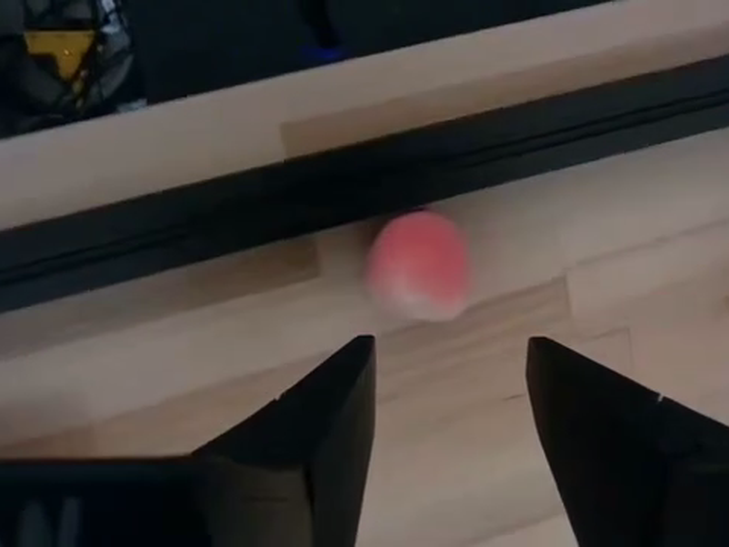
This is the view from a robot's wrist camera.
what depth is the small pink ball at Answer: 123 mm.
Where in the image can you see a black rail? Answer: [406, 167]
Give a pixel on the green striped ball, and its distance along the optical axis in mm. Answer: Not found.
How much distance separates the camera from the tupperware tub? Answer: Tupperware tub not found.
